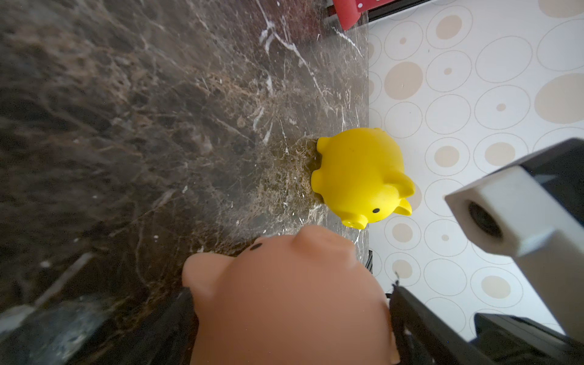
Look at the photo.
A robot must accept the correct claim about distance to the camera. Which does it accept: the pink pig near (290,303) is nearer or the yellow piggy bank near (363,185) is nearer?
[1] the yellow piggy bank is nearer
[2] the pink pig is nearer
2

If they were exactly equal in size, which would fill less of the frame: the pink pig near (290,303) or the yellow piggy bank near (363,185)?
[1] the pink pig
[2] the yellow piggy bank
2

